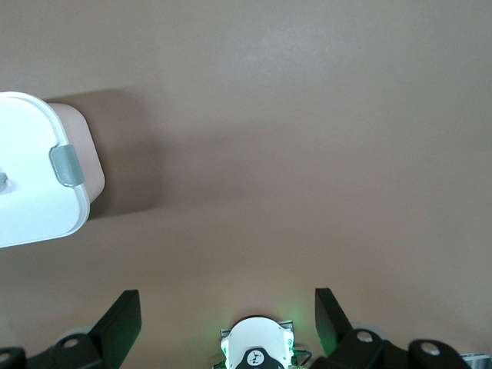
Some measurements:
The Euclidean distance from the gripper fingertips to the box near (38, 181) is 17 in.
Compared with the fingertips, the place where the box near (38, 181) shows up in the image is higher.
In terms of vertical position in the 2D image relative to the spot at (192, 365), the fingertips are further up.
